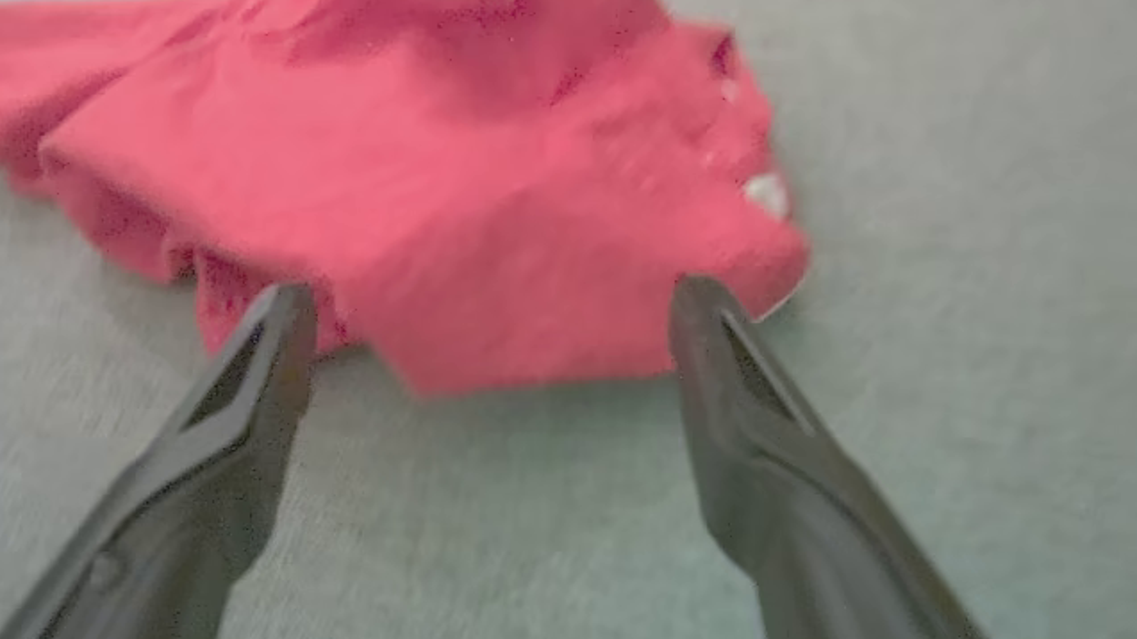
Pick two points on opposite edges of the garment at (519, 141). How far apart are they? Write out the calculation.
Real span: about 19.4 cm
Edges: (90, 242), (758, 85)
Span in pixels = sqrt((758 - 90)^2 + (242 - 85)^2) = 686 px
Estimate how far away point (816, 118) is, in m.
0.252
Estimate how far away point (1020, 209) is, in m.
0.217
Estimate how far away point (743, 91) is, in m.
0.238
